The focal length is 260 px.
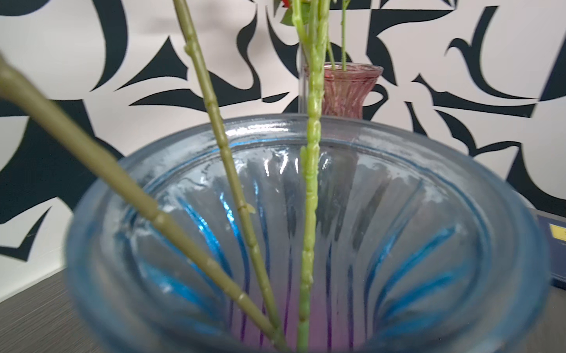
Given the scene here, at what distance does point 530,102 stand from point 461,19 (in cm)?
18.4

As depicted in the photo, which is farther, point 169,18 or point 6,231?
point 169,18

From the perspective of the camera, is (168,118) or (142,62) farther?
(168,118)

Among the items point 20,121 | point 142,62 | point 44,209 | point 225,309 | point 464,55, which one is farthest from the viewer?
point 464,55

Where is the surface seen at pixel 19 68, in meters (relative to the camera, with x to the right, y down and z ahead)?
(-0.287, -0.109, 0.306)

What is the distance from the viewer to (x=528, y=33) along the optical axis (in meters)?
0.416

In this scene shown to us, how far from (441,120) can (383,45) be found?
0.193 meters

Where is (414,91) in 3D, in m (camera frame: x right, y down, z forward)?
(0.284, -0.170, 0.555)

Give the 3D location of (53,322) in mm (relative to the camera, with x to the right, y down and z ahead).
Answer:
(-234, 140, 281)

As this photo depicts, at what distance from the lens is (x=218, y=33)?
0.485 meters

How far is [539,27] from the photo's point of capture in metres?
0.405

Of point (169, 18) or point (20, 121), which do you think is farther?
point (169, 18)

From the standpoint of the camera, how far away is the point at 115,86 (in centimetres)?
38.1

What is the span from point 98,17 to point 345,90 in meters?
0.322

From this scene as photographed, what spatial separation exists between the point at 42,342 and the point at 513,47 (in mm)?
741

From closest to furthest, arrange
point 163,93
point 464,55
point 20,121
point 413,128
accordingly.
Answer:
point 20,121 < point 163,93 < point 464,55 < point 413,128

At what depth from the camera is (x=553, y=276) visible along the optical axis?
0.974 feet

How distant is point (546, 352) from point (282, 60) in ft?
2.055

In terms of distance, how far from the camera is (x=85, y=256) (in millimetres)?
68

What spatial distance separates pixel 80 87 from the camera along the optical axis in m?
0.351

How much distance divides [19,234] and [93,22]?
259mm

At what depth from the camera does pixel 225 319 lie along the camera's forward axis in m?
0.102

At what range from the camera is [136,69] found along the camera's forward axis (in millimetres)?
396
